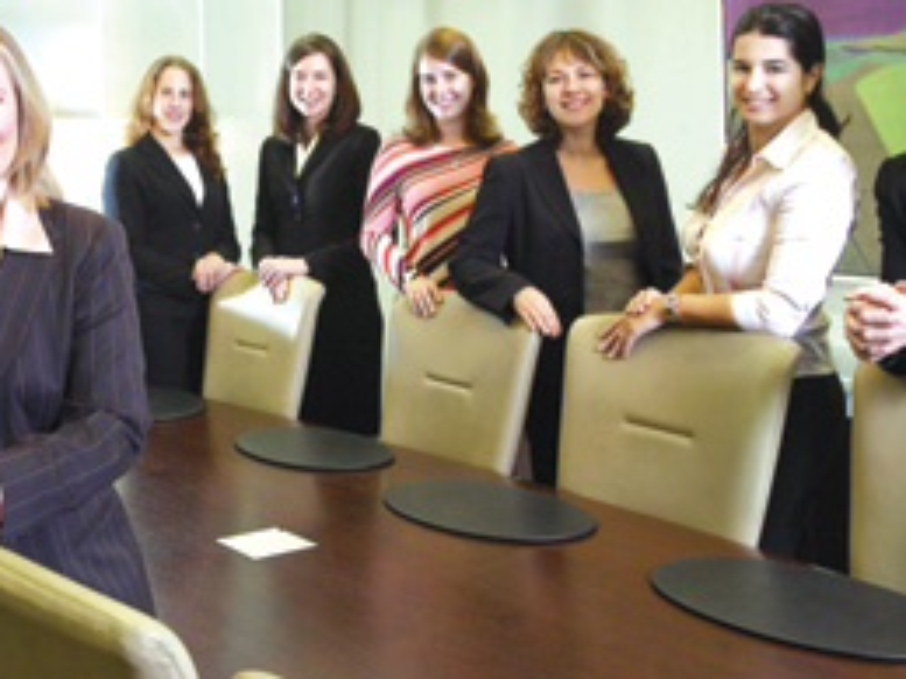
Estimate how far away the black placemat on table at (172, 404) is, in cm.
310.7
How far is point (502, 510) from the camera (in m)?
2.09
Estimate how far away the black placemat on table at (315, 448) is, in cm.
255.3
